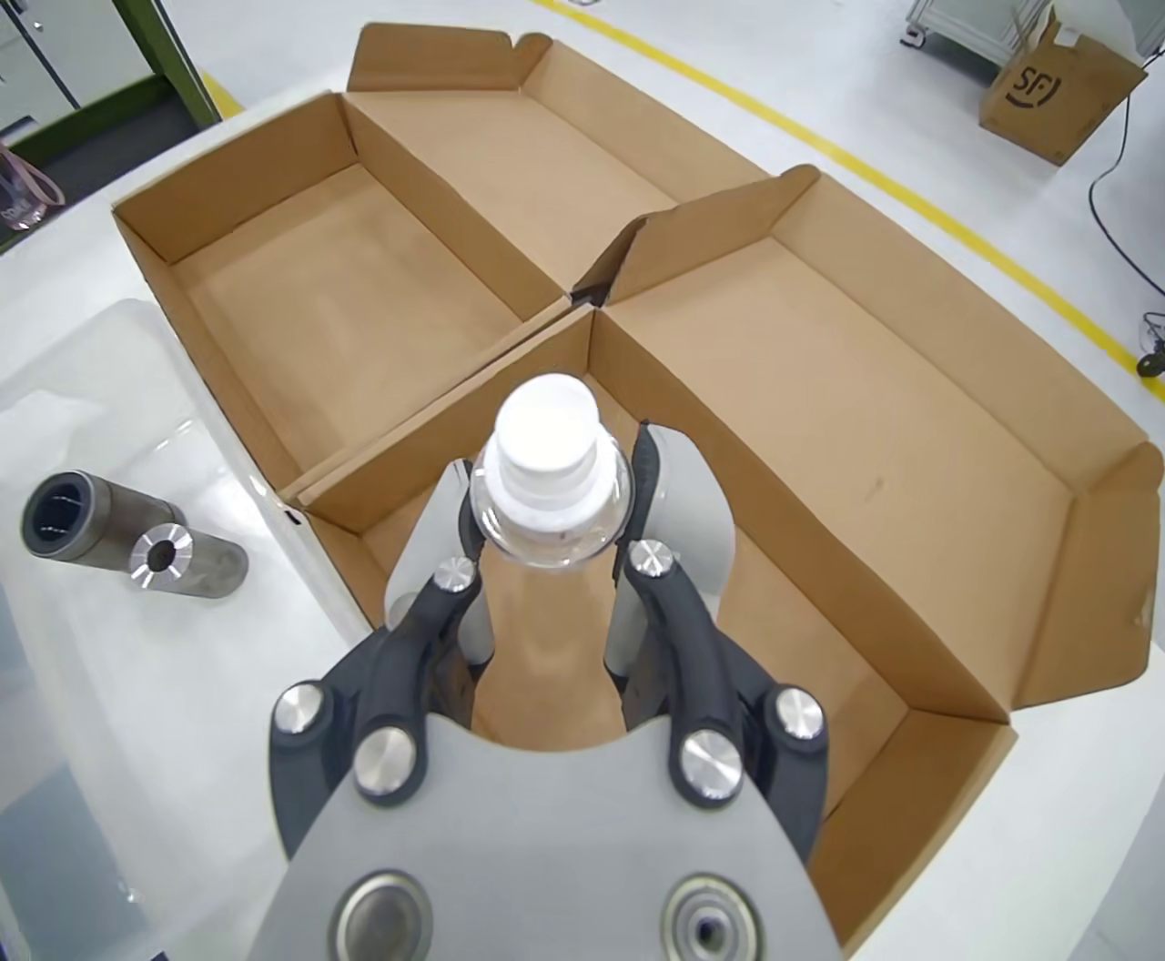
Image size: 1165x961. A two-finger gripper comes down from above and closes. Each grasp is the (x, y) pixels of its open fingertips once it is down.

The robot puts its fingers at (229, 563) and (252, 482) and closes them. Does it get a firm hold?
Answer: No

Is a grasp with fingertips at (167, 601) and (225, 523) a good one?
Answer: Yes

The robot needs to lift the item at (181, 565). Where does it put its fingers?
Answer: [[178, 612], [217, 519]]

